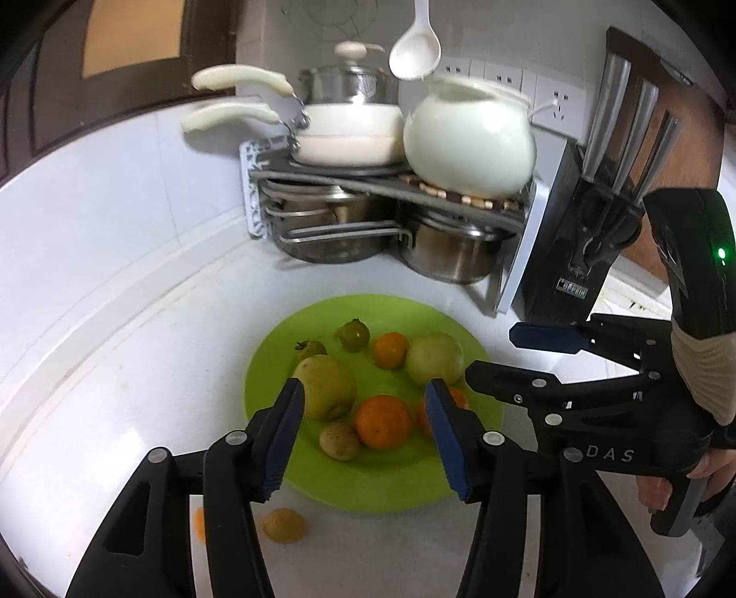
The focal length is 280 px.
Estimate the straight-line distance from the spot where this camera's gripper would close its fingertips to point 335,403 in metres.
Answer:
0.069

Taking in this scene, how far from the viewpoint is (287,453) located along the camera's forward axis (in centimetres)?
8.8

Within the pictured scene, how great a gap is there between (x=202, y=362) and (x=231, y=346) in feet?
0.117

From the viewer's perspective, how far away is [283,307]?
0.319 metres

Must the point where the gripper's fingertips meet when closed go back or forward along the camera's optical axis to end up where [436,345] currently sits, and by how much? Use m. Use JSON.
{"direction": "forward", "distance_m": 0.087}

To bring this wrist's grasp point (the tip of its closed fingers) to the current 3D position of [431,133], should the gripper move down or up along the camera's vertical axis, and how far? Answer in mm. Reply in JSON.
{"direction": "up", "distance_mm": 209}

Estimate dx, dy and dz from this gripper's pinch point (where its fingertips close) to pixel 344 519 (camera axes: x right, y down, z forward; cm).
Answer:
(-1.4, 10.6, 2.5)

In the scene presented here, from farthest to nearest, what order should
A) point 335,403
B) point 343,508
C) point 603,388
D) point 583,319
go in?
point 583,319
point 335,403
point 343,508
point 603,388

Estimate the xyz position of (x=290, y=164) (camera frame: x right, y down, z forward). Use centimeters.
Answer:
(-10.1, -20.2, 34.1)

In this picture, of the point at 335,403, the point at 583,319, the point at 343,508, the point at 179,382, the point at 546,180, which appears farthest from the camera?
the point at 546,180

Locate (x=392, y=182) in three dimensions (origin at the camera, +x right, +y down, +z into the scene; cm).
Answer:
(3.1, -14.8, 29.8)

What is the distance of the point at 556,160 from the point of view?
0.324 m

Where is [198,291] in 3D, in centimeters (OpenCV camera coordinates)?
(-22.4, -2.9, 33.4)

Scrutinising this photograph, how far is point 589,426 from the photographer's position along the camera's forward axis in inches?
2.86

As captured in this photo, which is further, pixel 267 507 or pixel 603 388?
pixel 267 507

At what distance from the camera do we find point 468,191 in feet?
0.850

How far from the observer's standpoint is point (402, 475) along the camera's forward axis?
0.173m

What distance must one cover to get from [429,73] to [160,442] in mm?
481

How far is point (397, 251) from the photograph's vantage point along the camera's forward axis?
16.99 inches

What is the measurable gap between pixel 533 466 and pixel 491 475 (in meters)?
0.015

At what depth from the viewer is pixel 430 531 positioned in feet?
0.488

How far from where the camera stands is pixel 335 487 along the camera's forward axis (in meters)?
0.160

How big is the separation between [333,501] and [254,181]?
1.353ft

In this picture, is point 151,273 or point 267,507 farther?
point 151,273

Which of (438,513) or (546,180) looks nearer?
(438,513)

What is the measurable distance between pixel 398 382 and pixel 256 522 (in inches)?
6.55

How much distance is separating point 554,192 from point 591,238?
0.094 meters
